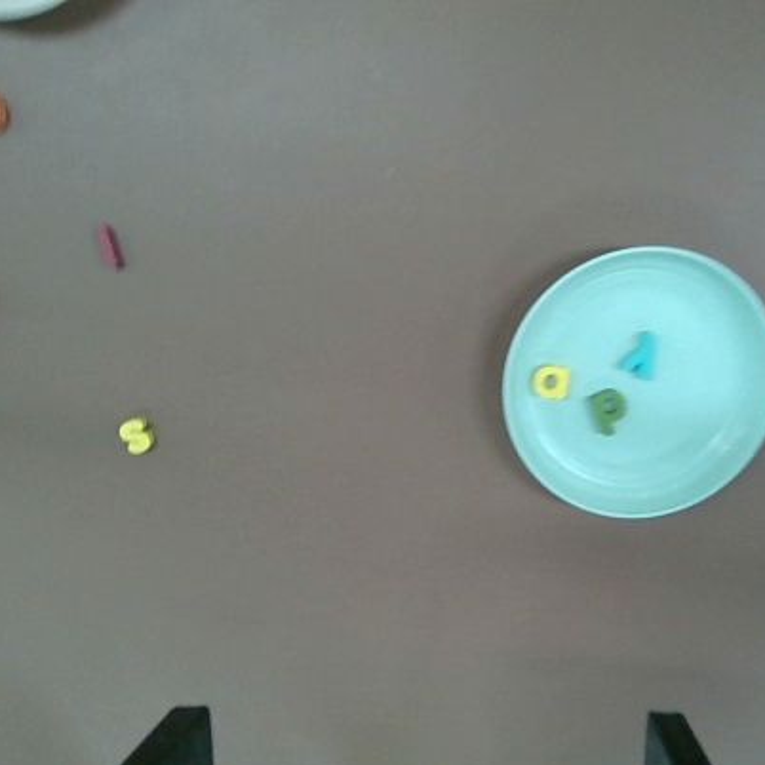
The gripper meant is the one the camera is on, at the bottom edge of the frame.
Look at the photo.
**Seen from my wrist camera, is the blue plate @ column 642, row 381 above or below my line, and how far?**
7.3 cm up

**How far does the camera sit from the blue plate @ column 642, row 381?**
54.6 cm

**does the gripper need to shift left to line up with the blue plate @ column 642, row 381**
no

